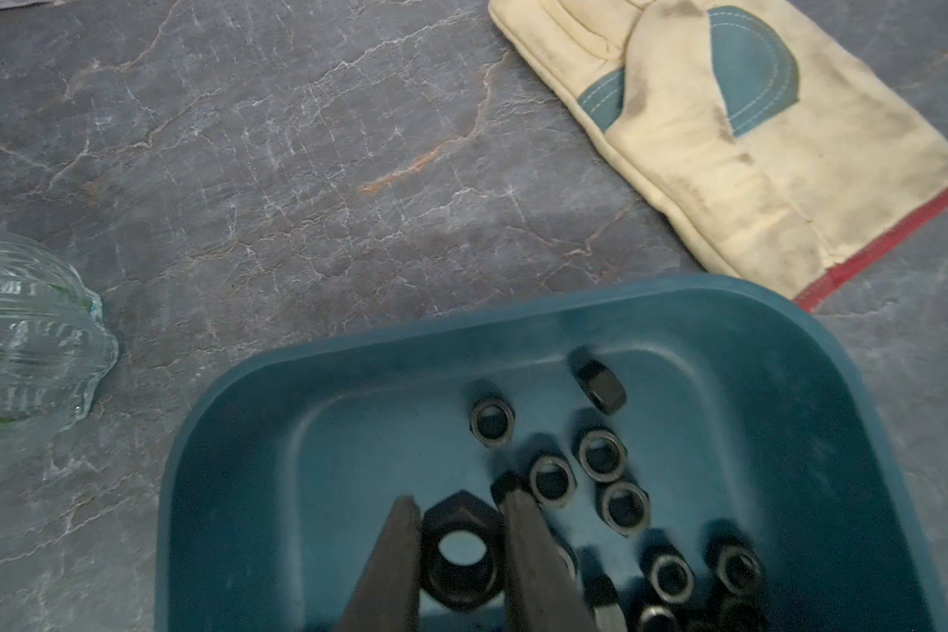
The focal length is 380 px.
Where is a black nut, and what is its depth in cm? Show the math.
Position in the image: (462, 517)
Opposite edges: (421, 550), (502, 550)
Span in pixels = 502 - 421 = 81 px
Actual span ≈ 1.6 cm
Distance = focal length · actual span / span in pixels = 380 · 1.6 / 81 = 7.5 cm
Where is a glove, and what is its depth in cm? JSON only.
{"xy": [791, 167], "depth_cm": 19.3}
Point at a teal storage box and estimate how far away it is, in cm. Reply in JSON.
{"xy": [328, 428], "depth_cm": 20.0}
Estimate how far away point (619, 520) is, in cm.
17.1
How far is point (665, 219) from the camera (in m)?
0.20
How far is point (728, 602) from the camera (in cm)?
15.7
